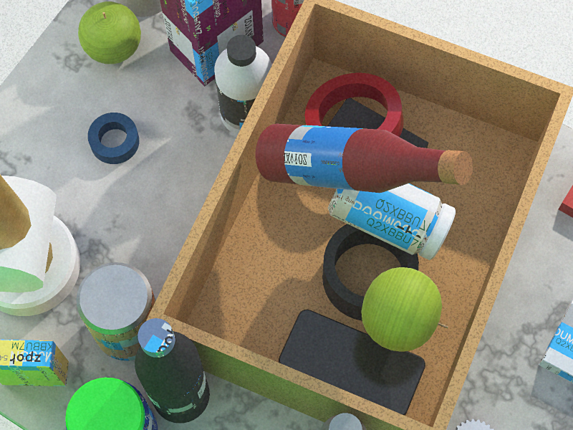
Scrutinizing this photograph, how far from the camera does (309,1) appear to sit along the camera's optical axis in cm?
120.5

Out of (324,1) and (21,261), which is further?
(324,1)

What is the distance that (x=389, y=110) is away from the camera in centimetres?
121.0

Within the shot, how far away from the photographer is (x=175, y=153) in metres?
1.27

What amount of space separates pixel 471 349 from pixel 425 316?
0.05 m

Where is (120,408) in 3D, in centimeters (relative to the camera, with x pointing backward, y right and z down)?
(-106.4, -15.7, 18.3)

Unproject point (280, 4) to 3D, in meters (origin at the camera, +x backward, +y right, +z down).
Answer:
(-1.262, -0.007, -0.236)

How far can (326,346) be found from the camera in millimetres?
1178

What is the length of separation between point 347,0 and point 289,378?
133.3cm

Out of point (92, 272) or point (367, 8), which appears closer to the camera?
point (92, 272)

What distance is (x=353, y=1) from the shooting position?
2248 mm

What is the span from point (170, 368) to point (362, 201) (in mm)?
262

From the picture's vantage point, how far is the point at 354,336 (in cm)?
118.2

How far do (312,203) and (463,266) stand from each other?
0.18 m

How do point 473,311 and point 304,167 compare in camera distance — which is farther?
point 473,311

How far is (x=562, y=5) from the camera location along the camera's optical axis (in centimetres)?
224.1

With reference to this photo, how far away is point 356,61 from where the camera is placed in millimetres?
1280
